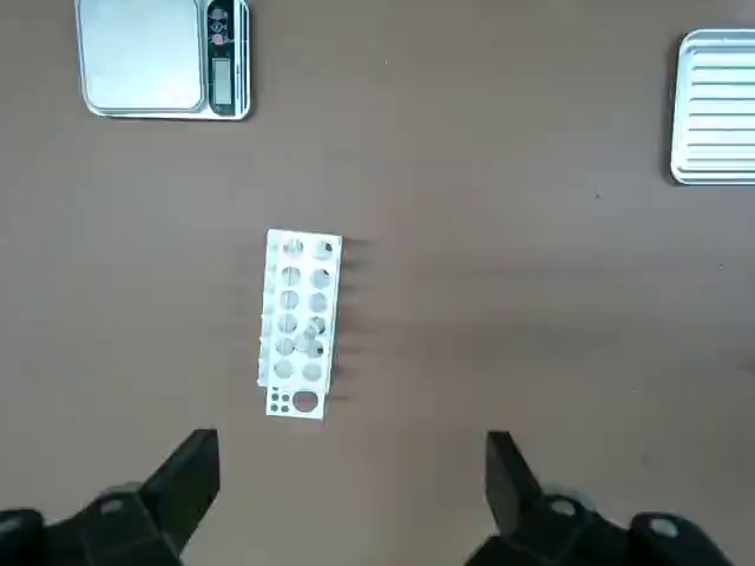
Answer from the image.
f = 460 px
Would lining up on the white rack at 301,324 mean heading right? No.
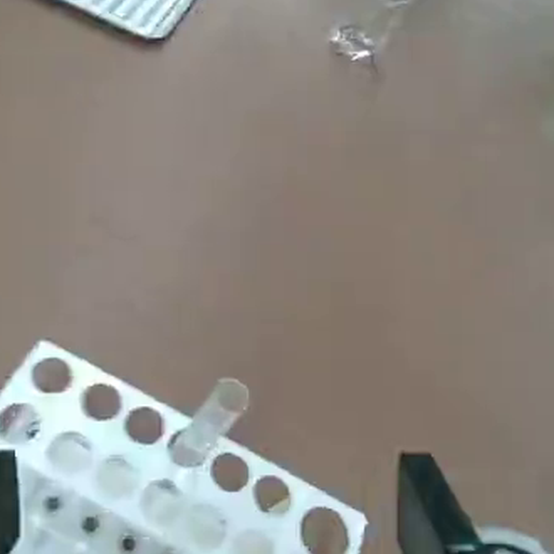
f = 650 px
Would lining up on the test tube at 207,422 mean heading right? No.
